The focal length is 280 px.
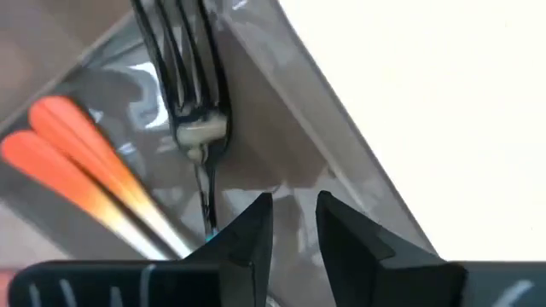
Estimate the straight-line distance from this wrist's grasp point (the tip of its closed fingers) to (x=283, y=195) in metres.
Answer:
0.023

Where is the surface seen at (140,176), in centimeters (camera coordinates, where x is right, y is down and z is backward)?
(-5.6, 1.0, -12.0)

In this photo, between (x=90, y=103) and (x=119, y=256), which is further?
(x=119, y=256)

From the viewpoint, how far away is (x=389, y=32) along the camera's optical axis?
0.379 ft

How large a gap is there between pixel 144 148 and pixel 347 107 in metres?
0.090

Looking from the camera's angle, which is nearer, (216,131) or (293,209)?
(216,131)

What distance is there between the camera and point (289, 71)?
11.7cm

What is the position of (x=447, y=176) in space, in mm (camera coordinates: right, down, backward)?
(88, 11, -137)

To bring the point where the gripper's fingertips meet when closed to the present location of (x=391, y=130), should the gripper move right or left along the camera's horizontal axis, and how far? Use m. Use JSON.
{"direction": "right", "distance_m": 0.045}

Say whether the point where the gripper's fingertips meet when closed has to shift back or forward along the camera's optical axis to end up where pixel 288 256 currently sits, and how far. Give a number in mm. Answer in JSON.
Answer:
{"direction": "forward", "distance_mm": 33}

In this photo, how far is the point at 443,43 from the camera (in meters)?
0.119

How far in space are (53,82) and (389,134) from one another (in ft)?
0.470

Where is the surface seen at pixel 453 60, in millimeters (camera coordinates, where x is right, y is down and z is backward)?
(81, -42, -121)

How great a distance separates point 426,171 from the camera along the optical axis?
0.445 ft

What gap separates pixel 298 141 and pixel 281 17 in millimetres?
52

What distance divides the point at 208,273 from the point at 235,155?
9.2 centimetres

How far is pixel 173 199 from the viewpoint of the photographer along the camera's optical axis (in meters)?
0.124

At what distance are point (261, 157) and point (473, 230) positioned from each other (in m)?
0.123

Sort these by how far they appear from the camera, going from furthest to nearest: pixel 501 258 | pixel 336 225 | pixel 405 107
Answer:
pixel 501 258 > pixel 405 107 > pixel 336 225

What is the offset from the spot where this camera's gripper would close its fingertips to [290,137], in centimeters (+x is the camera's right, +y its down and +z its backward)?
(-0.2, -2.6, -1.6)

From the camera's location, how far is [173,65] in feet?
0.349

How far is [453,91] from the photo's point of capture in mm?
125

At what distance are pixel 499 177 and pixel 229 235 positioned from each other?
0.479 feet

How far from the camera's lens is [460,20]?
0.383ft

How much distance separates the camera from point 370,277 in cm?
6.3

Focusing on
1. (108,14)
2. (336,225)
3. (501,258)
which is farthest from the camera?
(501,258)

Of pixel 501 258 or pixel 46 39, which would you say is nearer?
pixel 46 39
